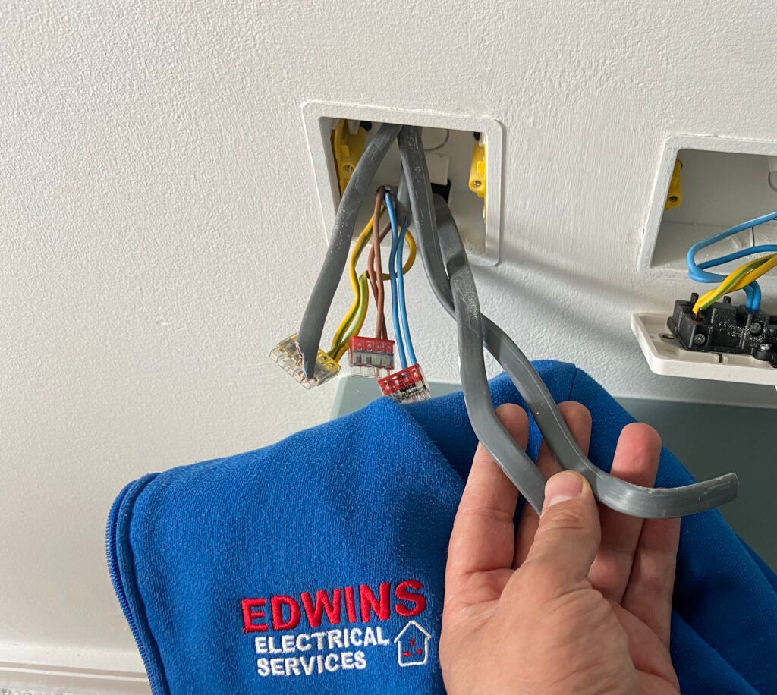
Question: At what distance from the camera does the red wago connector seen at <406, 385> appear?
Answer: 35.7cm

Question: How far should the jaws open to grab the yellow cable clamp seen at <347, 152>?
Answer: 1.2cm

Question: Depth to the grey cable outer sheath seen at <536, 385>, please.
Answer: 33.6cm

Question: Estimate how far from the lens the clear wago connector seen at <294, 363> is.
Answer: 36.2cm

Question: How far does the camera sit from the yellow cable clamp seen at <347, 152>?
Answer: 35.5cm

